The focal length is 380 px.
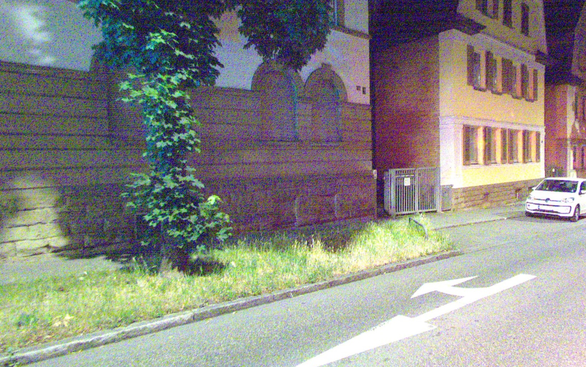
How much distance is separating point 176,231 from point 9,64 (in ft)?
13.0

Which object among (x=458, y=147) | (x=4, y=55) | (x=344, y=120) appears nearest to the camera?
(x=4, y=55)

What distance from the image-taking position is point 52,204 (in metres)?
6.52

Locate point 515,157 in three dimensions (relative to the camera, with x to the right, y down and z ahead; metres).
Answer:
(10.31, -1.17, 17.32)

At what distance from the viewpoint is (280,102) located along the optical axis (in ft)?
31.1

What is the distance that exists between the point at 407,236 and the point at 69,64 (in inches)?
264

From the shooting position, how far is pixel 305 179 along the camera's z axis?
9769 millimetres

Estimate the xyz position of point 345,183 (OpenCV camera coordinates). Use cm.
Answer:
(149, -1, 1065)

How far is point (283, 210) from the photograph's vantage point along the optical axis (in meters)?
9.50

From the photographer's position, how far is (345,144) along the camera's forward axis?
10.7m

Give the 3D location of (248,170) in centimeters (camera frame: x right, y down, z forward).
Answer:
(-100, -29, 882)

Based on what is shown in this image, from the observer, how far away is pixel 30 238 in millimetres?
6358

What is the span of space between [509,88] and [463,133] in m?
4.70

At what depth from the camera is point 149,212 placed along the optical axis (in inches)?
194

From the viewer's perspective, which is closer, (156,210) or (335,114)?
(156,210)

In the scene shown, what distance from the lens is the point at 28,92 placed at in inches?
248

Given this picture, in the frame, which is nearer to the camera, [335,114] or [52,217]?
[52,217]

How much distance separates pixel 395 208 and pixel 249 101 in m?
5.99

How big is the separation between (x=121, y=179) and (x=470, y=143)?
12.8 meters

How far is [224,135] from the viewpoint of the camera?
8428mm

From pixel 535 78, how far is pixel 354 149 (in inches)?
544

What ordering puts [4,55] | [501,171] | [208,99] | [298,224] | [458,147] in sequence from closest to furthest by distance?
1. [4,55]
2. [208,99]
3. [298,224]
4. [458,147]
5. [501,171]
